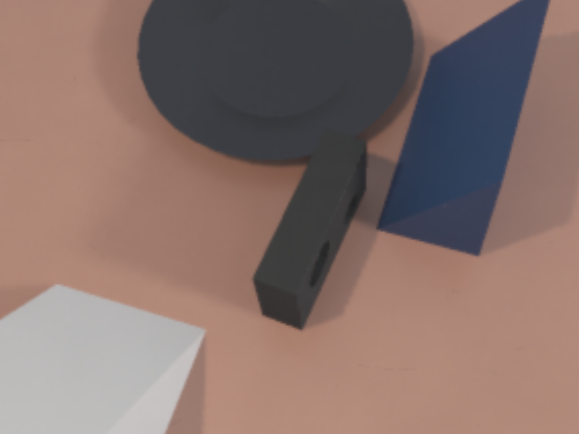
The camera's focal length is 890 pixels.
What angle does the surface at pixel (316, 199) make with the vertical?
~90 degrees
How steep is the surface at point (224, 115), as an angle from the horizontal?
~22 degrees
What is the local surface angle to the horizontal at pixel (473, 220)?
~90 degrees
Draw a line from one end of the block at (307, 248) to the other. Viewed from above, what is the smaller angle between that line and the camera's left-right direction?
~66 degrees
